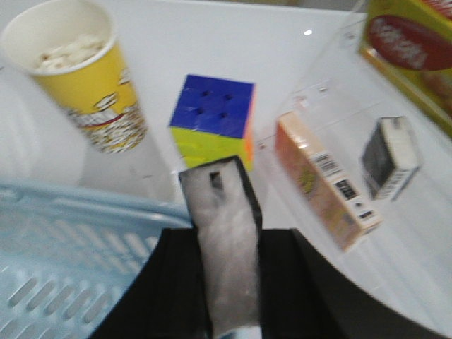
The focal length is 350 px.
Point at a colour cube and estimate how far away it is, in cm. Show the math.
Pixel: (212, 120)
Edge pixels: (170, 120), (251, 123)
Apparent size = √((251 - 170)² + (123 - 120)²) = 81 px
Actual size ≈ 9.3 cm
Distance from the camera = focal length × actual size / apparent size = 350 × 9.3 / 81 = 40.2 cm
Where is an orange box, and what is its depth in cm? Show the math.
Pixel: (325, 180)
Edge pixels: (277, 126), (361, 235)
Apparent size = √((361 - 277)² + (235 - 126)²) = 138 px
Actual size ≈ 15.0 cm
Distance from the camera = focal length × actual size / apparent size = 350 × 15.0 / 138 = 38.0 cm
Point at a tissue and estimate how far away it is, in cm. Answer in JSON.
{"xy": [222, 241], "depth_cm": 10.4}
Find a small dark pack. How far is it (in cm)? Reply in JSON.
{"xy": [390, 157], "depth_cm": 30.6}
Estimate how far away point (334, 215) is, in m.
0.38
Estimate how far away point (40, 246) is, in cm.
34.7
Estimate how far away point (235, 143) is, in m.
0.39
